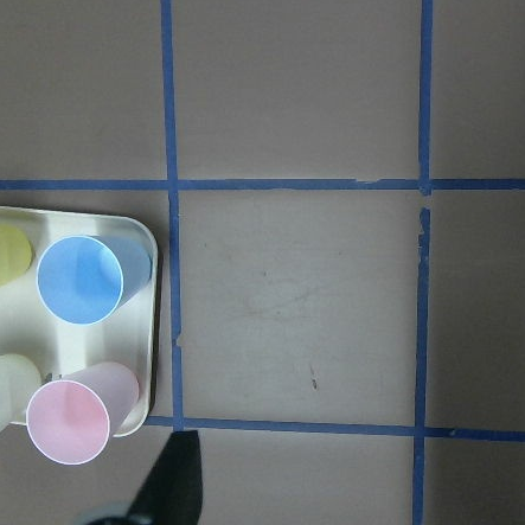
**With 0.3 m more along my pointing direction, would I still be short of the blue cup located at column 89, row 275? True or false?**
True

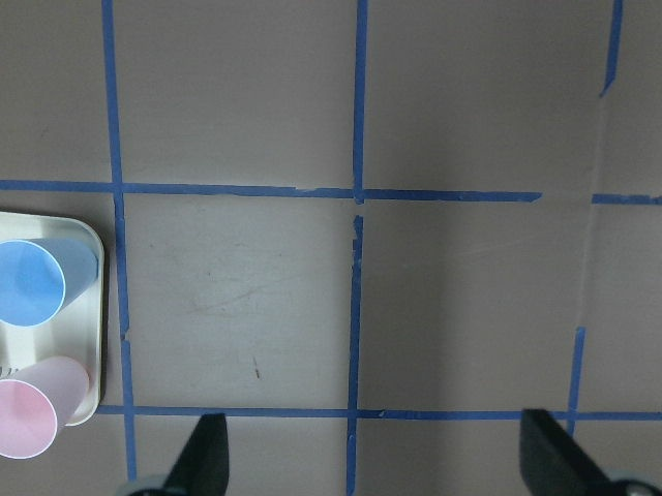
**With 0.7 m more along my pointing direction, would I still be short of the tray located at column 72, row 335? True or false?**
False

